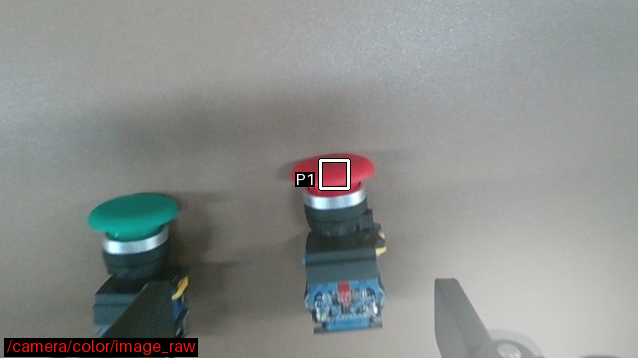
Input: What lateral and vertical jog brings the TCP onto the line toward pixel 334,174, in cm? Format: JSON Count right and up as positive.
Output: {"right_cm": 1.2, "up_cm": 3.4}
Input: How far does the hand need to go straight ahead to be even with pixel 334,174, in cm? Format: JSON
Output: {"estimate_cm": 3.9}
